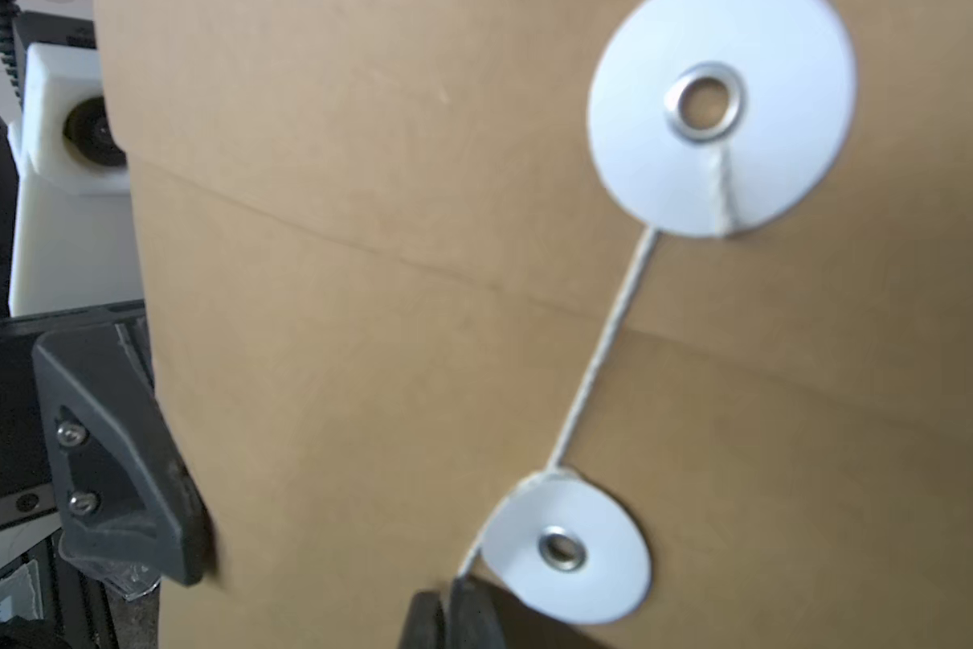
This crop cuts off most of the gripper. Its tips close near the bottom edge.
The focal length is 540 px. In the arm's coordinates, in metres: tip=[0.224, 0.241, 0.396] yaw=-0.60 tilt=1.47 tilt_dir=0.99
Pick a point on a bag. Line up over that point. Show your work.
Bag: at (349, 246)
Going straight down, the gripper lands at: (452, 615)
Gap right in the picture ~ -0.001 m
Gap up in the picture ~ 0.017 m
Picture right, in the arm's axes = (cos(yaw), sin(yaw)) = (cos(-0.60), sin(-0.60)) = (0.825, -0.565)
Picture up, in the arm's axes = (-sin(yaw), cos(yaw)) = (0.565, 0.825)
Move = gap right * picture right + gap up * picture up = -0.001 * (0.825, -0.565) + 0.017 * (0.565, 0.825) = (0.009, 0.015) m
Goal = tip + move = (0.224, 0.241) + (0.009, 0.015) = (0.233, 0.256) m
Distance to move = sqrt(0.009**2 + 0.015**2) = 0.017 m
Lined up before moving (within 0.02 m)? 0.017 < 0.02, so yes
